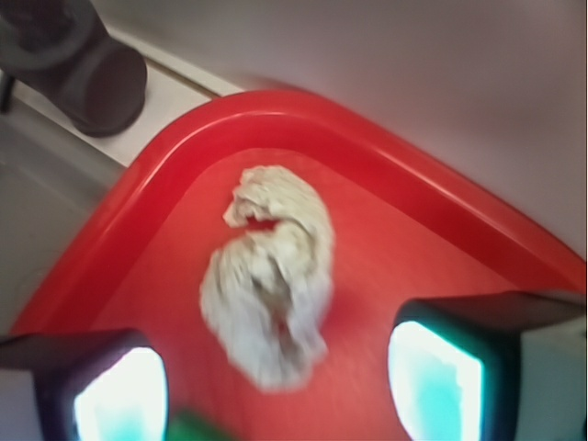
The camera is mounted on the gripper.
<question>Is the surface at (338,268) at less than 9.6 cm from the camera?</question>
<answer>No</answer>
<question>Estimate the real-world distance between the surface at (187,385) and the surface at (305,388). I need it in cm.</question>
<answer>Roughly 4.4 cm</answer>
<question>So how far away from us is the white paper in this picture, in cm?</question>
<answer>Roughly 9.9 cm</answer>
